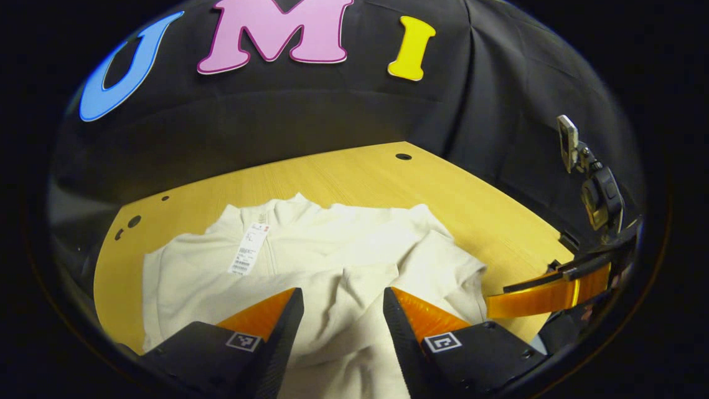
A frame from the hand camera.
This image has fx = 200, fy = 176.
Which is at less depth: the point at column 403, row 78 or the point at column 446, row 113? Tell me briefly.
Closer: the point at column 403, row 78
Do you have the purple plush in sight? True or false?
False.
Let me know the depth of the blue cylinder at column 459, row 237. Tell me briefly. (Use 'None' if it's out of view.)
None
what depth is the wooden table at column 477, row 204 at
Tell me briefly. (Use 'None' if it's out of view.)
Its depth is about 16.8 inches.
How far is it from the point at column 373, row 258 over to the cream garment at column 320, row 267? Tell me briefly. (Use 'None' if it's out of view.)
Close to 3.1 inches.
